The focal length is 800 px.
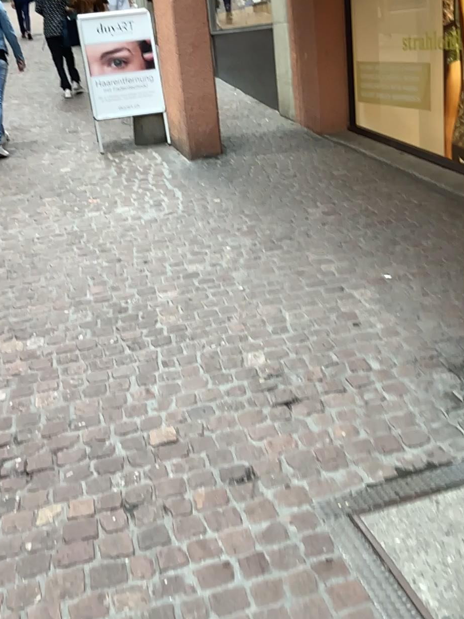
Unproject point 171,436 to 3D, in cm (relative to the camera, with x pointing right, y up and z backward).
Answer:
(-21, -44, -284)

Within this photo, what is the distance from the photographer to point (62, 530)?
243cm

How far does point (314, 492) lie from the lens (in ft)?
8.11

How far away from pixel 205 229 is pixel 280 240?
20.7 inches

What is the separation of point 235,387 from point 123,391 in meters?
0.45

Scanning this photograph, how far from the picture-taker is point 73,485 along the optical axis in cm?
263

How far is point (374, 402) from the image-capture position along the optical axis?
2.90 m

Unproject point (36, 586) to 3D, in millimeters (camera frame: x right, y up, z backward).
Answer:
(-528, -748, -2224)

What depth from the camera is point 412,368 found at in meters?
3.09

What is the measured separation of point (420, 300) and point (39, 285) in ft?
6.41

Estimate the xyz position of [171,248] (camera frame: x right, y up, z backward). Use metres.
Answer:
(-0.34, 0.35, -4.53)

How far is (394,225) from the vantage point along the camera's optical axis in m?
4.54

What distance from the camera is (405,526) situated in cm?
229

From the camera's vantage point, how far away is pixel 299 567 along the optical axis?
2.19m

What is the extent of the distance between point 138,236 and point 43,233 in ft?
2.09

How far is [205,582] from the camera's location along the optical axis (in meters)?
2.18
